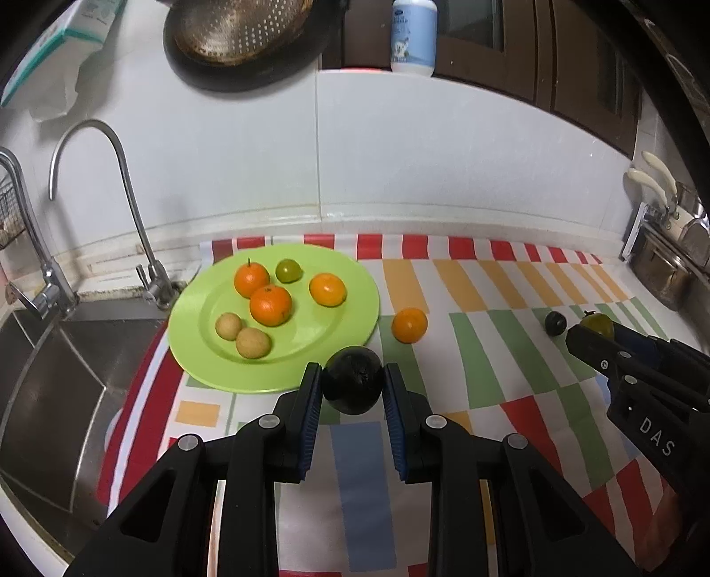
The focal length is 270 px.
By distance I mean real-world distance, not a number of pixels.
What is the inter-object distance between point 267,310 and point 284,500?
15.8 cm

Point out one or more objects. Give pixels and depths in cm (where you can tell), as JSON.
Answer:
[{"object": "dark round fruit", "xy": [353, 384], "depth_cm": 10.3}, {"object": "sink", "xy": [53, 377]}, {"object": "loose orange", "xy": [409, 326], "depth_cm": 23.1}, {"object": "striped cloth", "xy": [510, 355], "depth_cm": 22.8}]

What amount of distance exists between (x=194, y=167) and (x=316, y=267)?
0.730 feet

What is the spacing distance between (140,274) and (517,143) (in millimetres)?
531

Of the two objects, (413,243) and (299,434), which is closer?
(299,434)

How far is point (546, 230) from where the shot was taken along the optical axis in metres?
0.377

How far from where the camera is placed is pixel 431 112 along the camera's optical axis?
0.275 m

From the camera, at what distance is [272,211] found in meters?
0.348

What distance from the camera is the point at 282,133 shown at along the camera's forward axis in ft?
0.925

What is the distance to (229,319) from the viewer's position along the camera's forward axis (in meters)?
0.225

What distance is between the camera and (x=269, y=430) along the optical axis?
0.072 metres

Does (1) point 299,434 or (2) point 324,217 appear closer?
(1) point 299,434

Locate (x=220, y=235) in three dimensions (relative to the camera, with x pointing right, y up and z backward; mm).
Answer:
(-185, 93, -345)

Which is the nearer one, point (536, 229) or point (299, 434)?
point (299, 434)

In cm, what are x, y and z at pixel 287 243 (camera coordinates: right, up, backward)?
(-8.4, 7.5, -34.3)

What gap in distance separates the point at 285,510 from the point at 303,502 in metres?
0.013

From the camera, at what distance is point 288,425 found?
0.077 metres

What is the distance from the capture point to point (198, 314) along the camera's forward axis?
0.252 meters
